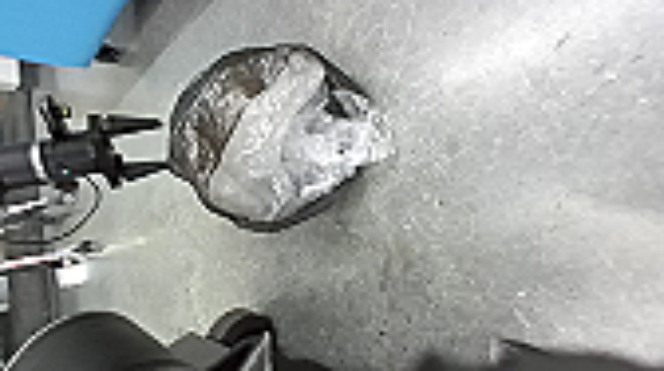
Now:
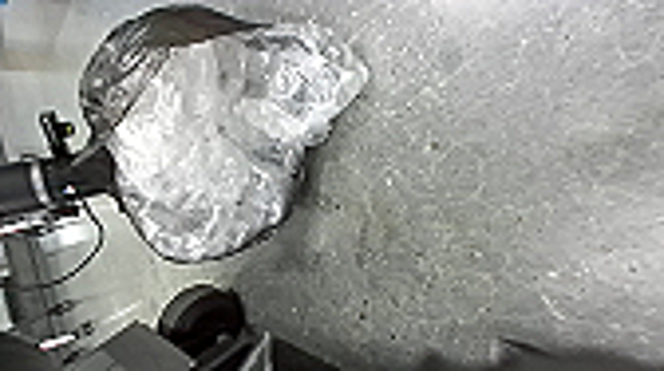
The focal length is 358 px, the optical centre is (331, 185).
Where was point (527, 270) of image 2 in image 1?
[504, 291]
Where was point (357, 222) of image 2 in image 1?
[381, 257]
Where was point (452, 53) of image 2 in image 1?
[454, 143]
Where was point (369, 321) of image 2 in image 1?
[387, 337]
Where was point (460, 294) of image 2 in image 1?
[458, 311]
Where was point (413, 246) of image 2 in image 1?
[424, 275]
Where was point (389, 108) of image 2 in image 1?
[409, 175]
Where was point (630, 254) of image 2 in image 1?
[568, 279]
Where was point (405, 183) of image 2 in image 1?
[419, 228]
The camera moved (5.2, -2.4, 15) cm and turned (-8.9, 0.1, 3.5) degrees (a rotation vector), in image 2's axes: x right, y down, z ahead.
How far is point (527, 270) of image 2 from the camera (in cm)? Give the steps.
In image 1: (504, 291)
Lens distortion: small
With the camera's turn undone = (504, 291) rotated by (8.9, -0.1, -3.5) degrees = (502, 222)
Shift in y = 222 - 270 = -48 px
Pixels from centre = 222 - 185 = 37 px
Depth = (focal length * move down - pixels from centre * move ahead) / shift = (358 * (-2.4) - 37 * 15) / (-48) = (-859.2 - 555) / (-48) = -1414.2 / (-48) = 29.5 cm
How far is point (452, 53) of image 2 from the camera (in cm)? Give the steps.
In image 1: (454, 143)
Lens distortion: small
With the camera's turn undone = (454, 143) rotated by (8.9, -0.1, -3.5) degrees = (453, 77)
Shift in y = 77 - 53 = 24 px
Pixels from centre = 77 - 185 = -108 px
Depth = (focal length * move down - pixels from centre * move ahead) / shift = (358 * (-2.4) - (-108) * 15) / 24 = (-859.2 - (-1620)) / 24 = 760.8 / 24 = 31.7 cm
